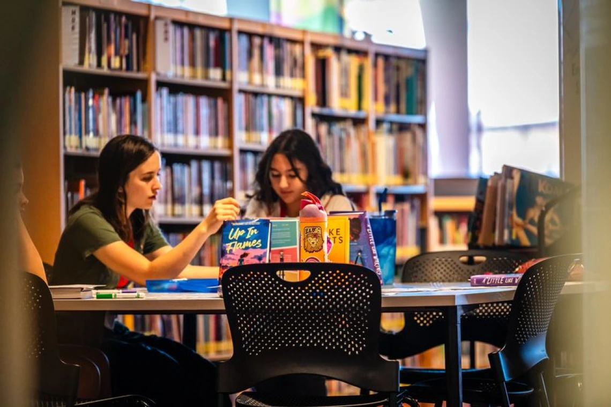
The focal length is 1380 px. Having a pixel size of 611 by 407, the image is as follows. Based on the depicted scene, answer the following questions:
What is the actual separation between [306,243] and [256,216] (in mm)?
2007

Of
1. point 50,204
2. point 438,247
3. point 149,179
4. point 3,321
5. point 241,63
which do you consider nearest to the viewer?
point 3,321

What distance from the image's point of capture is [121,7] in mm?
7026

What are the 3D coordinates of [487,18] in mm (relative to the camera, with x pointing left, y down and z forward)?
(-1309, -1330, 9936)

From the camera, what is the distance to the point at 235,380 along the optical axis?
10.2 ft

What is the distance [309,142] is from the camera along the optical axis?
18.3ft

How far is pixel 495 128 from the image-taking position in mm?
10014

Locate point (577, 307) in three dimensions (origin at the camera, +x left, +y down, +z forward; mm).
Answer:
(-463, 177, 2352)

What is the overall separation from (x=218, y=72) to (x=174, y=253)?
3381 mm

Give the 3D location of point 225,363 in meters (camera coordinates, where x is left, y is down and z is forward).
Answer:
(0.18, 0.36, 3.13)

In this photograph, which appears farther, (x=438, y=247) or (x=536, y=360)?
(x=438, y=247)

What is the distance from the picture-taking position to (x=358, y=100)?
337 inches

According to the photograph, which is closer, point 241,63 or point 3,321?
point 3,321

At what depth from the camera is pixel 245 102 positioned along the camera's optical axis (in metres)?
7.74

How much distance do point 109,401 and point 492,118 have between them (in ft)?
22.6

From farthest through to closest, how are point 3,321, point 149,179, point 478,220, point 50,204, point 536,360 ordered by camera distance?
point 478,220, point 149,179, point 536,360, point 50,204, point 3,321

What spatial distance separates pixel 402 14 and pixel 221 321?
3389mm

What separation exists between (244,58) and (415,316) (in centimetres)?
341

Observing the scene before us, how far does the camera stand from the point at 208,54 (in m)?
7.52

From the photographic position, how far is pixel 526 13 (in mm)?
9721

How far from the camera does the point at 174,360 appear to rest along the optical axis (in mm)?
4185

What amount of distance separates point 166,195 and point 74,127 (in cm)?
73

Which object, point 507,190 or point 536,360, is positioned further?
point 507,190
